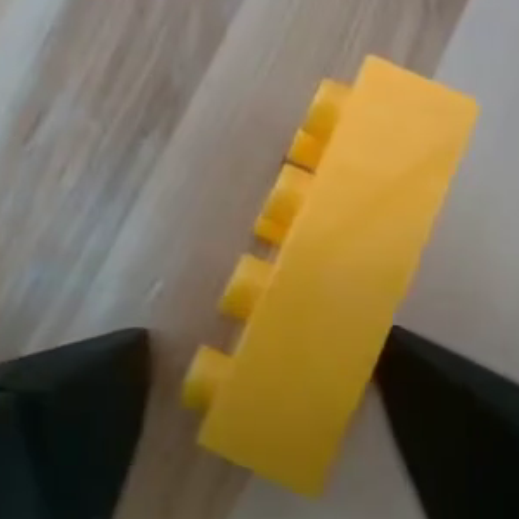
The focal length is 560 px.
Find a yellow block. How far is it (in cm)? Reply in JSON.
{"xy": [346, 215], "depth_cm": 8.0}
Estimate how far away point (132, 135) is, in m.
0.112
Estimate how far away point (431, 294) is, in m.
0.110
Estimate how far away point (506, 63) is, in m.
0.117
